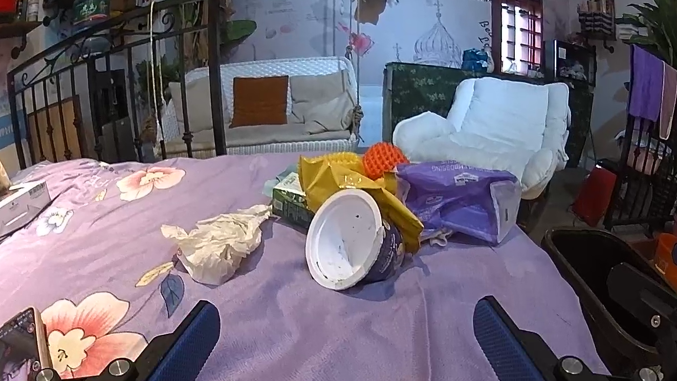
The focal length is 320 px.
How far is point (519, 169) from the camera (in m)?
1.116
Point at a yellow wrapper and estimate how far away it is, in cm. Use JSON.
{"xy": [341, 180], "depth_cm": 30.9}
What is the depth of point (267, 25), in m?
2.310
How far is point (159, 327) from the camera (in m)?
0.215
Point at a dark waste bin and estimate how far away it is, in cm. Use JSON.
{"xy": [597, 277], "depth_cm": 43.8}
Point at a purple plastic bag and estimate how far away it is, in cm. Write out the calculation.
Position in the image: (459, 200)
Opposite edges: (454, 233), (459, 163)
Span in the image = √((459 − 454)² + (233 − 163)²) = 70 px
Physical span ≈ 7.6 cm
Depth = focal length × physical span ÷ span in the image = 320 × 7.6 ÷ 70 = 34.7 cm
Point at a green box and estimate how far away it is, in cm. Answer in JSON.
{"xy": [290, 200], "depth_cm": 37.4}
